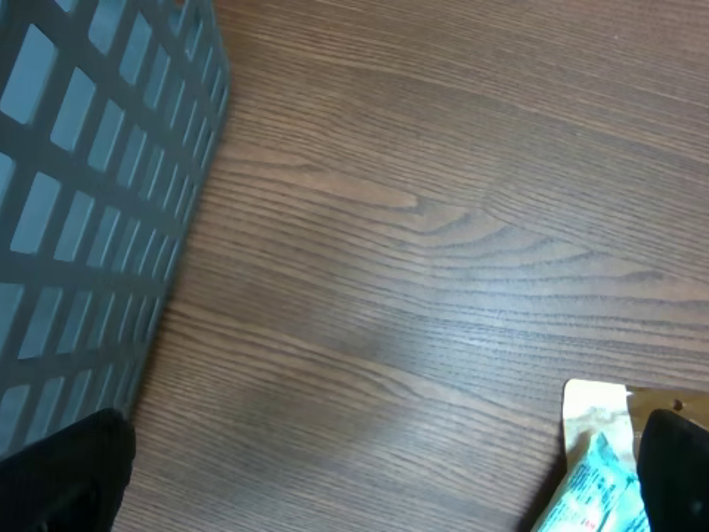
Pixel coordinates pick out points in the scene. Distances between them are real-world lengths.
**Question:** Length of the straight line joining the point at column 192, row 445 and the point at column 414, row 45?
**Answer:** The distance is about 0.333 meters.

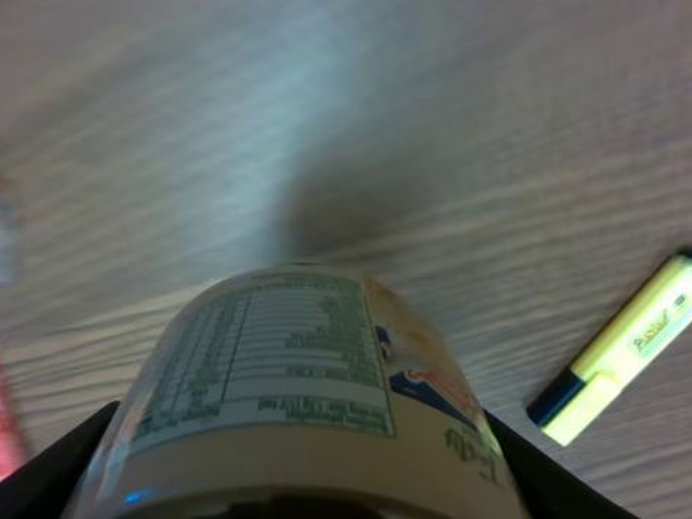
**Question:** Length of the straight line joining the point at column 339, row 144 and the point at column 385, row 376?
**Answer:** The distance is about 0.170 meters.

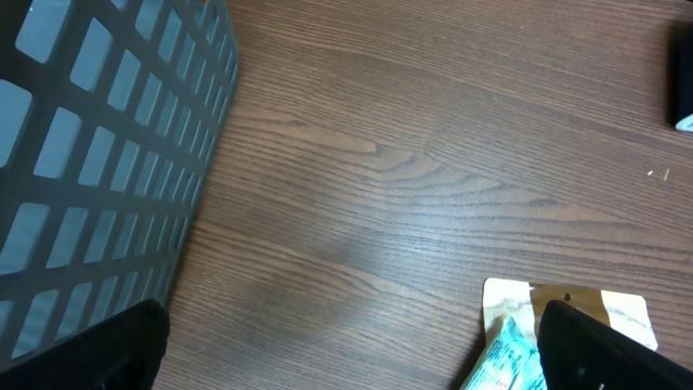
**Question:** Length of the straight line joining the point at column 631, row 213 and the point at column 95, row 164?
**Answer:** The distance is about 0.450 meters.

